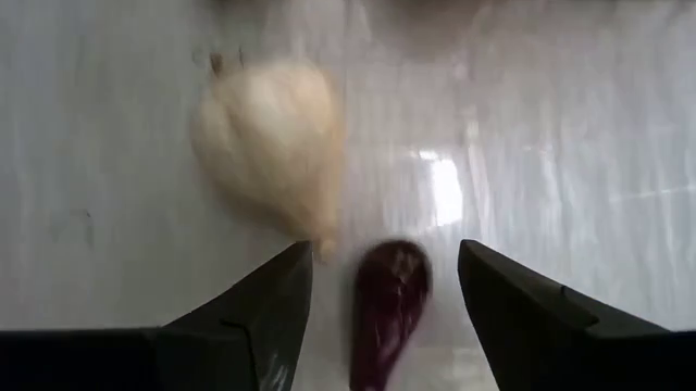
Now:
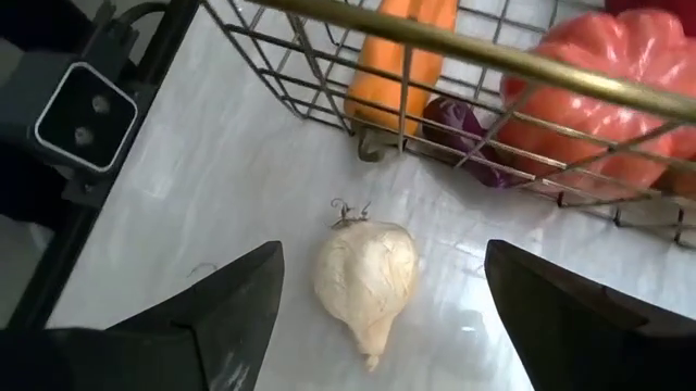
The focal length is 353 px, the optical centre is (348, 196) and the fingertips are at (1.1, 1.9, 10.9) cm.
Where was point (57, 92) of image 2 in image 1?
out of view
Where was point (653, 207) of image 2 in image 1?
out of view
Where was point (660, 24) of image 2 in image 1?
out of view
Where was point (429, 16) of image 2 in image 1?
out of view
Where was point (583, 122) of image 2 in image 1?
out of view
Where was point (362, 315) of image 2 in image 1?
[285, 184]
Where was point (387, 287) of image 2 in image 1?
[301, 126]
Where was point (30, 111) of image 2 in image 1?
out of view
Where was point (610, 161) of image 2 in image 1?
out of view
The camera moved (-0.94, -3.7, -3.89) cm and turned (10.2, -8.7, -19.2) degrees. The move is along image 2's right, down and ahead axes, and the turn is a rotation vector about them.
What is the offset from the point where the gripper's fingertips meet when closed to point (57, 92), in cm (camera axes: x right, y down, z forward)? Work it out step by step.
Match in image 1: out of view, so can't triangulate
Depth: about 15.2 cm
Right of the camera: about -12.7 cm
Down from the camera: about -4.5 cm
From the fingertips = (right, down, depth) - fingertips = (-12.7, -4.5, 15.2) - (1.1, 1.9, 10.9) = (-13.8, -6.4, 4.3) cm
If I closed now, would that point be between the fingertips? no
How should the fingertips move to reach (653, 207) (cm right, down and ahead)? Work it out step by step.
Match in image 1: out of view, so can't triangulate
Depth: about 17.9 cm
Right of the camera = (x - centre x) * depth / focal length = (653 - 348) * 17.9 / 353 = 15.5 cm
Down from the camera = (y - centre y) * depth / focal length = (207 - 196) * 17.9 / 353 = 0.6 cm
From the fingertips = (right, down, depth) - fingertips = (15.5, 0.6, 17.9) - (1.1, 1.9, 10.9) = (14.4, -1.3, 7.0) cm
If I closed now, would that point be between the fingertips? no
